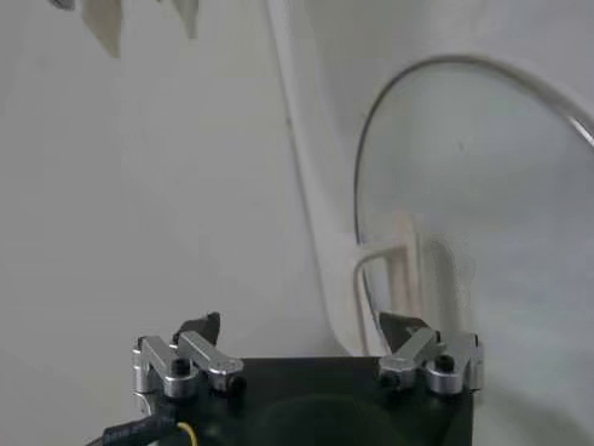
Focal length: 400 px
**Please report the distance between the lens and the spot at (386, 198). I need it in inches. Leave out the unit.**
13.1

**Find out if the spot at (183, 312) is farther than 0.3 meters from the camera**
Yes.

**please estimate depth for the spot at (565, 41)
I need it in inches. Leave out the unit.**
6.2

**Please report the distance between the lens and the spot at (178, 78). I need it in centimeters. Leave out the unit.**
55.5

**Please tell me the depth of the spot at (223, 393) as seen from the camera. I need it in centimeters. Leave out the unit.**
15.1

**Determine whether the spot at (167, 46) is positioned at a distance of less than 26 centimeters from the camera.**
No.

